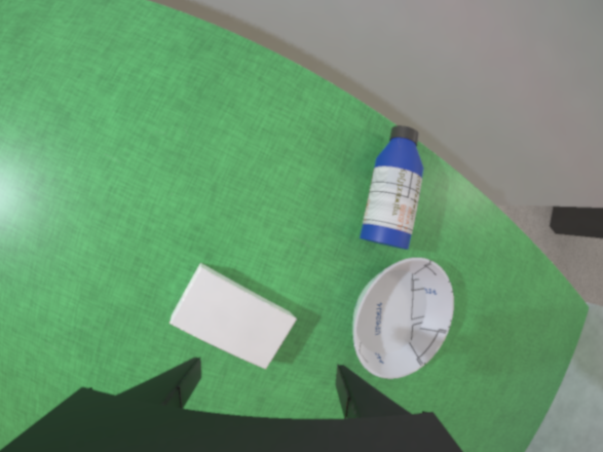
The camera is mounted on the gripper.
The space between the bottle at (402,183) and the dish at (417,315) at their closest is 1 cm.
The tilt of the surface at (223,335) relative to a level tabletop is 0°.
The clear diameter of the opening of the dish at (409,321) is 13 cm.
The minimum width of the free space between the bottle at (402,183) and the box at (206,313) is 10 cm.
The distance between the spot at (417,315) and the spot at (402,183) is 17 cm.
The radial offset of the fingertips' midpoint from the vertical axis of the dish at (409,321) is 18 cm.
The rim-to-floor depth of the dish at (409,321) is 3 cm.
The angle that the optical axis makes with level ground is 71°.
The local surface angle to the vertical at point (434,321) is 28°.
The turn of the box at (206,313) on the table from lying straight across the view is 32°.
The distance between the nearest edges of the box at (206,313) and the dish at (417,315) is 6 cm.
